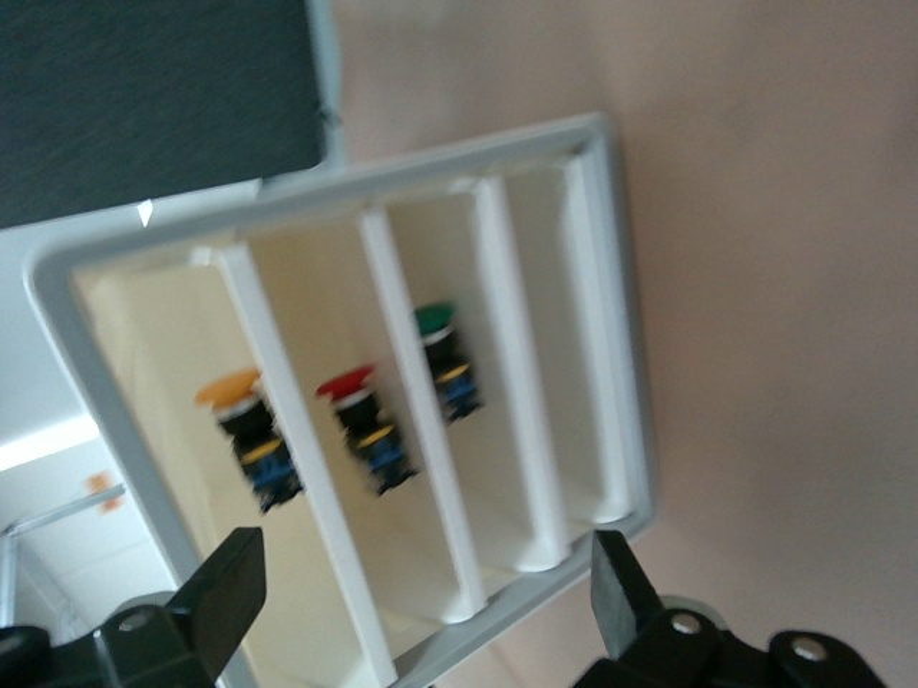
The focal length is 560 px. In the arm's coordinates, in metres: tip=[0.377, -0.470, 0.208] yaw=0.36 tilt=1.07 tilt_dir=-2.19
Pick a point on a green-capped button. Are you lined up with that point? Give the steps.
Green-capped button: at (438, 314)
Spot straight below the gripper: (817, 334)
Gap right in the image ≈ -0.194 m
Gap up in the image ≈ -0.052 m, after correcting for the viewing angle (in raw pixels, the point is above the landing spot)
Image right, in the arm's axes = (cos(yaw), sin(yaw)) = (cos(0.36), sin(0.36)) = (0.936, 0.352)
Image up, in the arm's axes = (-sin(yaw), cos(yaw)) = (-0.352, 0.936)
Move = gap right × image right + gap up × image up = -0.194 × (0.936, 0.352) + (-0.052) × (-0.352, 0.936) = (-0.163, -0.117) m
New position = tip + move = (0.377, -0.470) + (-0.163, -0.117) = (0.214, -0.587) m
Length of the move = √((-0.163)² + (-0.117)²) = 0.201 m
Lined up (within 0.02 m)? 0.201 ≥ 0.02, so no
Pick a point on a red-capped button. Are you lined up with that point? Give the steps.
Red-capped button: at (352, 389)
Spot straight below the gripper: (817, 334)
Gap right in the image ≈ -0.183 m
Gap up in the image ≈ -0.077 m
Image right, in the arm's axes = (cos(yaw), sin(yaw)) = (cos(0.36), sin(0.36)) = (0.936, 0.352)
Image up, in the arm's axes = (-sin(yaw), cos(yaw)) = (-0.352, 0.936)
Move = gap right × image right + gap up × image up = -0.183 × (0.936, 0.352) + (-0.077) × (-0.352, 0.936) = (-0.144, -0.136) m
New position = tip + move = (0.377, -0.470) + (-0.144, -0.136) = (0.233, -0.606) m
Length of the move = √((-0.144)² + (-0.136)²) = 0.198 m
Lined up (within 0.02 m)? 0.198 ≥ 0.02, so no
